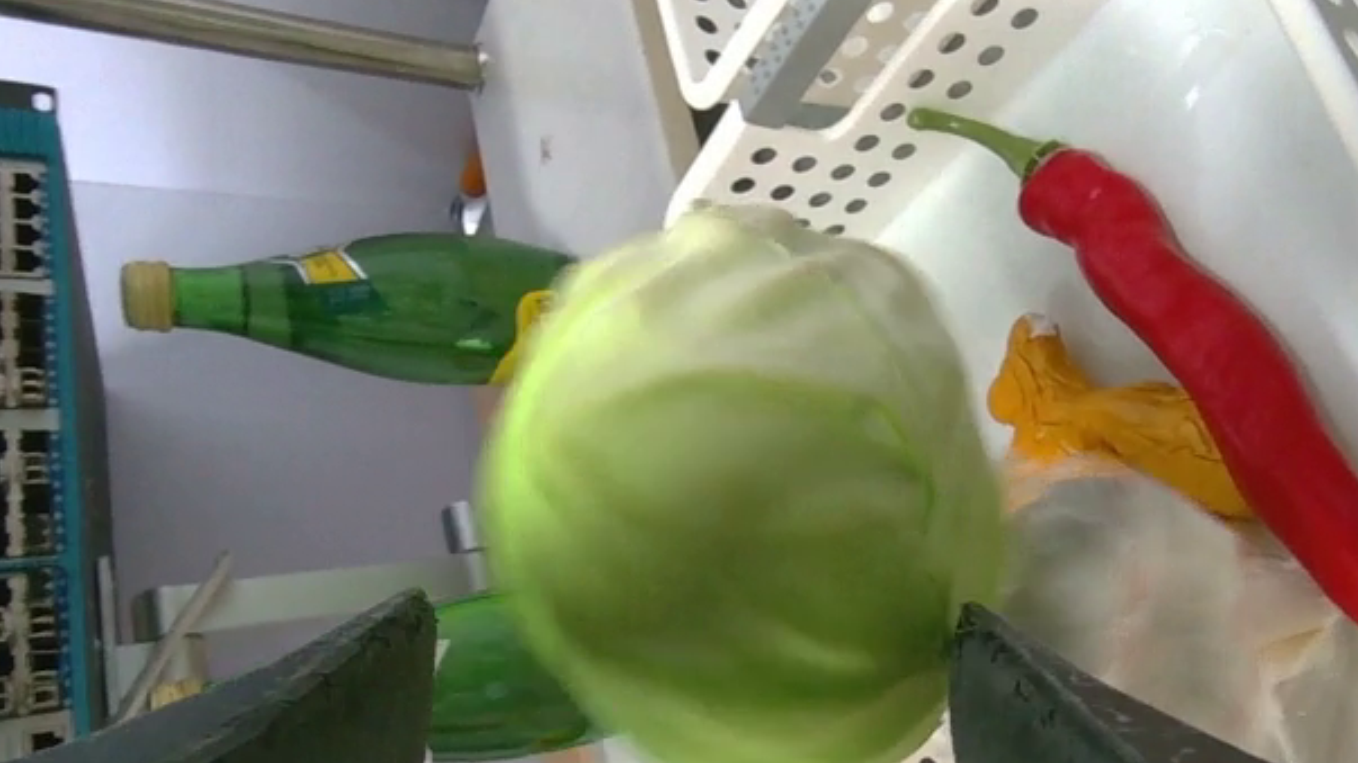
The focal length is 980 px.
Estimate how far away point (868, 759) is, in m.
0.144
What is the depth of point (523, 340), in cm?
43.7
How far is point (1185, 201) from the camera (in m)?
0.256
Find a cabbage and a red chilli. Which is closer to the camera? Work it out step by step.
Cabbage: at (742, 496), depth ≈ 13.1 cm
Red chilli: at (1271, 440), depth ≈ 21.9 cm
Compare the depths: 13.1 < 21.9
Closer to the camera: cabbage
